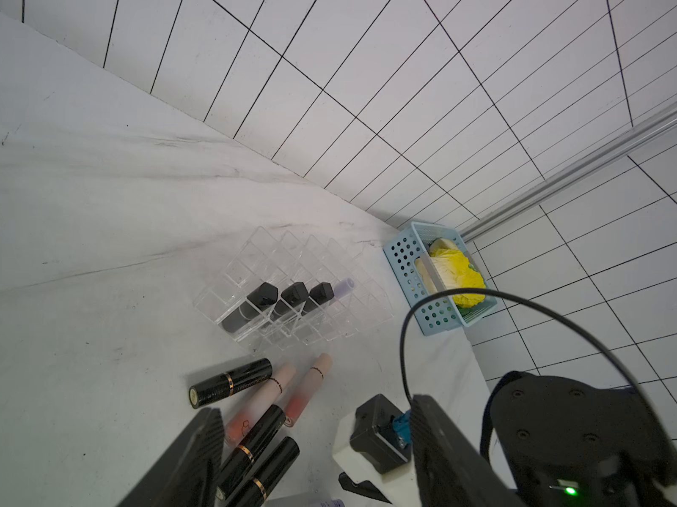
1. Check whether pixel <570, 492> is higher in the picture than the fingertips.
No.
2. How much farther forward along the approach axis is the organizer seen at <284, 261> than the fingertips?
29.3 cm from the fingertips.
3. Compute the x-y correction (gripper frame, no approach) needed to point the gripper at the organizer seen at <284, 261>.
It's 2.1 cm left and 10.1 cm down.
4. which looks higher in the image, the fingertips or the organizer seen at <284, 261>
The organizer seen at <284, 261> is higher in the image.
